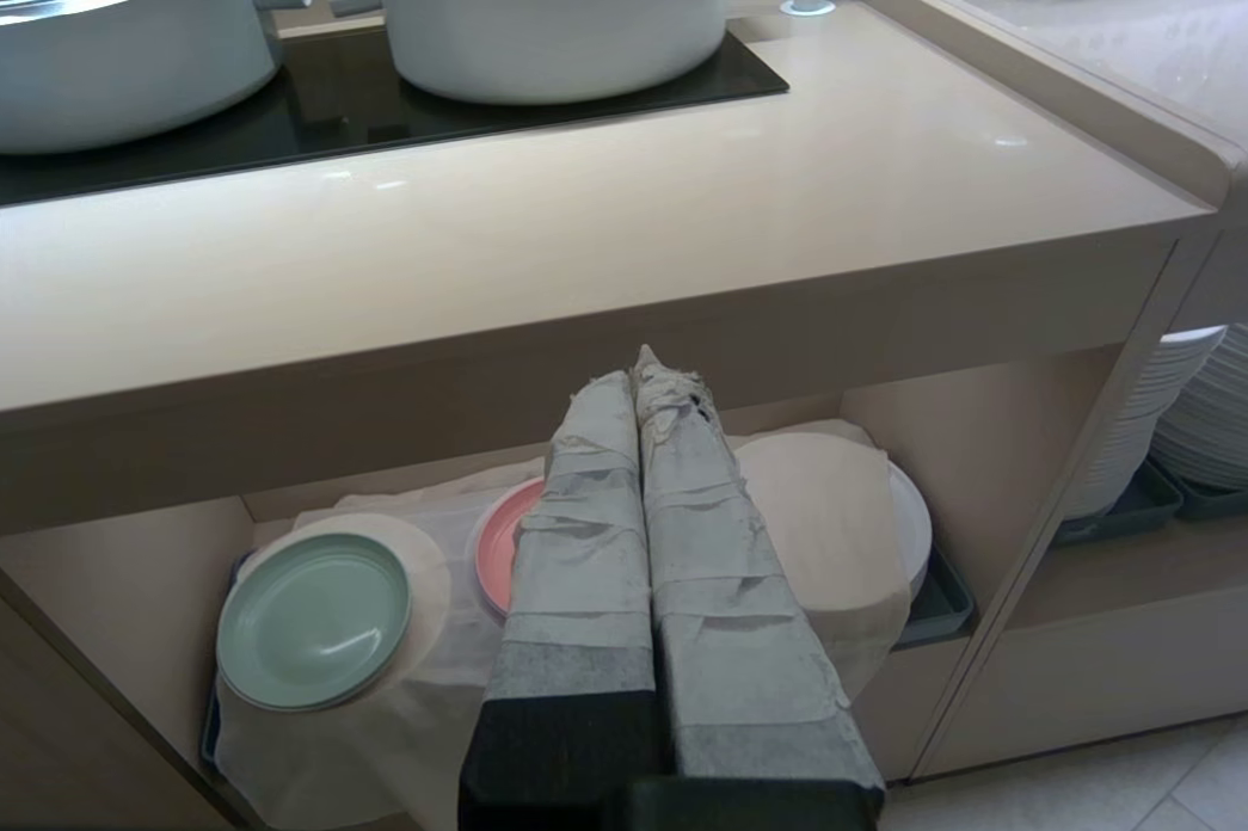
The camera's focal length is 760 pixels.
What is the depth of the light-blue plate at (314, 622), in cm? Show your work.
Actual size: about 19.0 cm
Opposite edges: (220, 622), (407, 622)
Apparent size = 407 - 220 = 187 px
Distance from the camera = focal length * actual size / apparent size = 760 * 19.0 / 187 = 77.2 cm
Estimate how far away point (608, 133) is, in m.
0.591
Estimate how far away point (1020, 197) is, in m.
0.475
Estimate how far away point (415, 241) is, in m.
0.490
